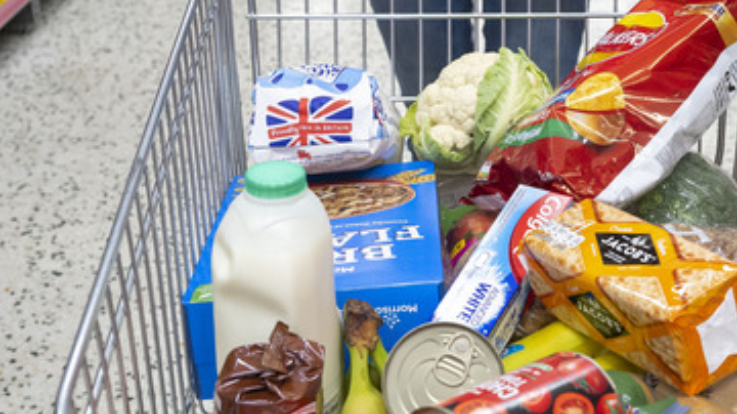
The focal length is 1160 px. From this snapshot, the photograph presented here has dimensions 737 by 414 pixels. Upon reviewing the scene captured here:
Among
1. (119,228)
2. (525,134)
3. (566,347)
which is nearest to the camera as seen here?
(119,228)

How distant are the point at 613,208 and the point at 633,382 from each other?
0.62 ft

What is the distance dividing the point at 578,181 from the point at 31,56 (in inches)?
112

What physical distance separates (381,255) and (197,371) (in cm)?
21

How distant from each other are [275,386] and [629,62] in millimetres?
563

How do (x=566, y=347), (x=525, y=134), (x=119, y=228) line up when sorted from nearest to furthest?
(x=119, y=228) → (x=566, y=347) → (x=525, y=134)

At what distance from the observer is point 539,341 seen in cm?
111

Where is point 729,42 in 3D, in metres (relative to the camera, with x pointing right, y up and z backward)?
(0.41, 0.19, -1.27)

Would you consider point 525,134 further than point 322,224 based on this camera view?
Yes

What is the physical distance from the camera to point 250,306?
3.41 feet

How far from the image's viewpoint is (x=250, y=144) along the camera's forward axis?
136 cm

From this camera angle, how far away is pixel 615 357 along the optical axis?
42.9 inches

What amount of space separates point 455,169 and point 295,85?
255mm

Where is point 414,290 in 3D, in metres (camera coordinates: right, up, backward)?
(0.05, -0.08, -1.14)

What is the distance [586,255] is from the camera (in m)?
1.04

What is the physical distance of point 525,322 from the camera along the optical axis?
3.84ft

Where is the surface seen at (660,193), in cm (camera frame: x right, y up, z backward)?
(33, 1, -129)

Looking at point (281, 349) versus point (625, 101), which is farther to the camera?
point (625, 101)

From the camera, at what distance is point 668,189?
1.29 m

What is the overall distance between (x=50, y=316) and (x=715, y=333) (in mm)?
1667

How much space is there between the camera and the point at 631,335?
1026mm

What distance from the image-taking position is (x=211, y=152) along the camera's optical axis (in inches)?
57.1
